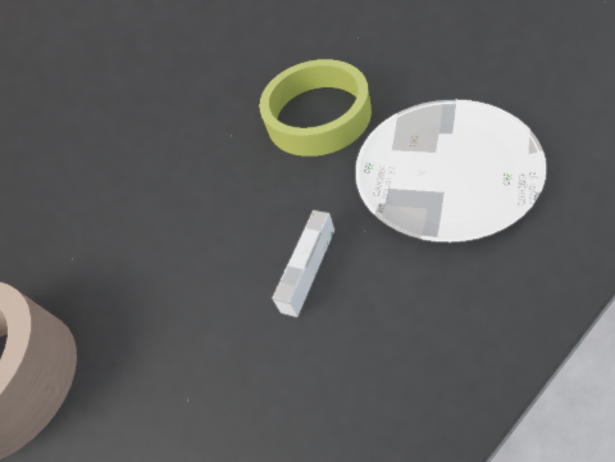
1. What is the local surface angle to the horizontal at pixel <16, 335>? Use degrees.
0°.
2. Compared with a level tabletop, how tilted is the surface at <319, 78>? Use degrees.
90°.
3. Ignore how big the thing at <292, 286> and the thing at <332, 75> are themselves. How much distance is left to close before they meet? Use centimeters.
7.2 centimeters.
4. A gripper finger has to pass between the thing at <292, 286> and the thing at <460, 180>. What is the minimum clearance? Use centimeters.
2.8 centimeters.
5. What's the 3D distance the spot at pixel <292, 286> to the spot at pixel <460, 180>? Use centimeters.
14.9 centimeters.
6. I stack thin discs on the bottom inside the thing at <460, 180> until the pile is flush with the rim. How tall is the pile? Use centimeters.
0.7 centimeters.
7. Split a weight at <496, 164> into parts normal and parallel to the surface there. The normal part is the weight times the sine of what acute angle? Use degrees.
90°.
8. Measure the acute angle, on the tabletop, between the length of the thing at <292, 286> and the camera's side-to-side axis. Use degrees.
68°.
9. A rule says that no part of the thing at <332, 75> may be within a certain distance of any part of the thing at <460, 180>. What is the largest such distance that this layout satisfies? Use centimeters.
1.4 centimeters.
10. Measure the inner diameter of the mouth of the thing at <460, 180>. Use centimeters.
13.2 centimeters.
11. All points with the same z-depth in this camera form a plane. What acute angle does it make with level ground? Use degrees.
37°.
